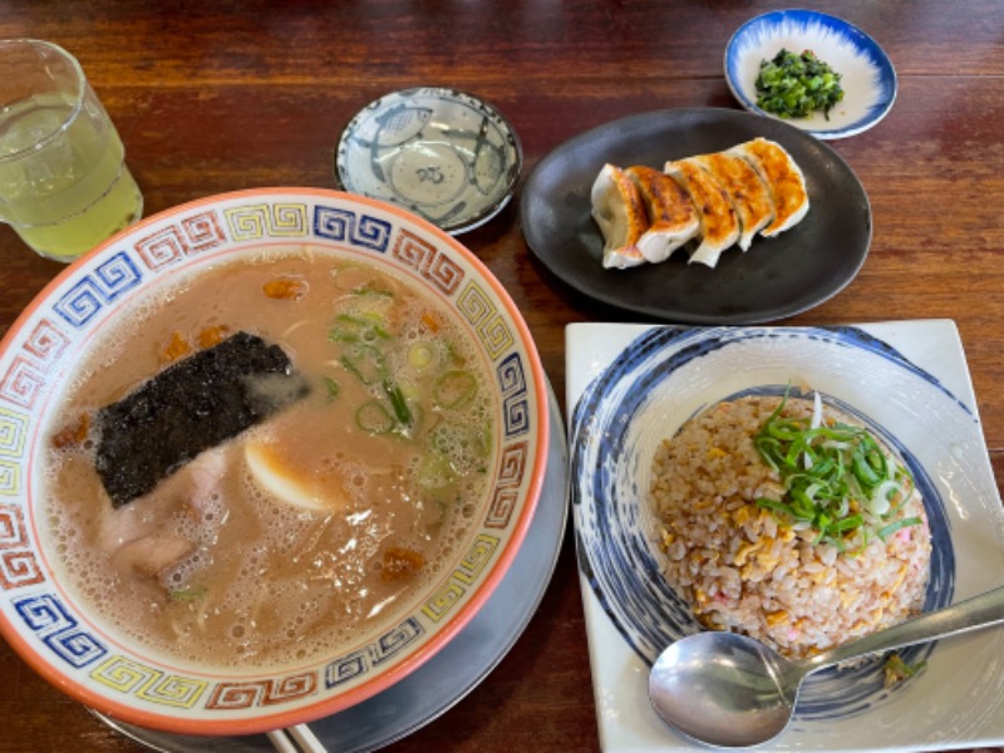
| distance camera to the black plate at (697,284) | 60.8 cm |
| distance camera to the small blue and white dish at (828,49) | 70.7 cm |
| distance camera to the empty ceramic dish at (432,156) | 64.4 cm |
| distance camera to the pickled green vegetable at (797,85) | 67.4 cm |
